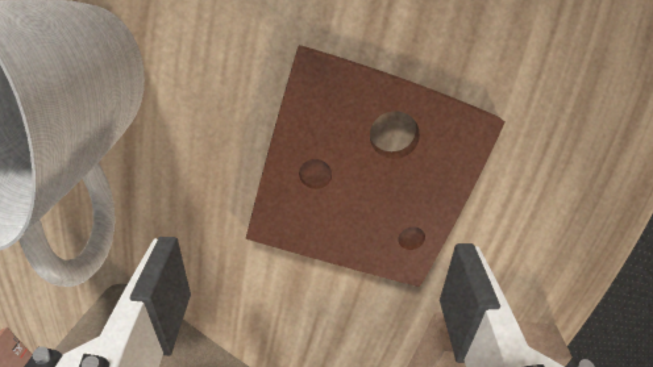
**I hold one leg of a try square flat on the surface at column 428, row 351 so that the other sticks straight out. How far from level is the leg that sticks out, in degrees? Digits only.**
0

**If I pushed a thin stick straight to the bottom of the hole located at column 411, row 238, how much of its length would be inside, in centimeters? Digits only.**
0.3

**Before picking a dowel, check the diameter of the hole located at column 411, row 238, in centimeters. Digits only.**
1.2

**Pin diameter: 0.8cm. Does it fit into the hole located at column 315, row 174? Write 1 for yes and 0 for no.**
1

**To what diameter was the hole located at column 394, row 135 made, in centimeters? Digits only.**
1.9

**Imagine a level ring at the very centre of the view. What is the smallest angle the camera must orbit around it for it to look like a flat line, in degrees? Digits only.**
65

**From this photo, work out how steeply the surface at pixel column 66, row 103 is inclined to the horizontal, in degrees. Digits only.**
89

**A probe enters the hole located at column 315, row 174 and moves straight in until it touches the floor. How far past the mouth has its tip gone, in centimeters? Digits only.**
0.3

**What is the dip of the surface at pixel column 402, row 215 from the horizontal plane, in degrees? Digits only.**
0

